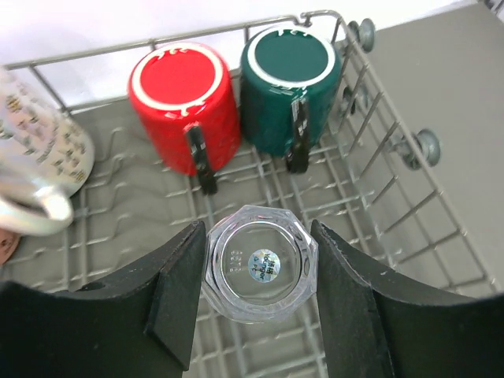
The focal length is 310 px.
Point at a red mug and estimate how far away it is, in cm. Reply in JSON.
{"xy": [185, 102], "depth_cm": 23.1}
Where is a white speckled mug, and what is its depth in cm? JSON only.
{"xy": [43, 153], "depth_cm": 23.6}
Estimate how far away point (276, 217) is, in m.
0.143
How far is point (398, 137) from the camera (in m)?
0.232
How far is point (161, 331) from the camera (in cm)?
8.2
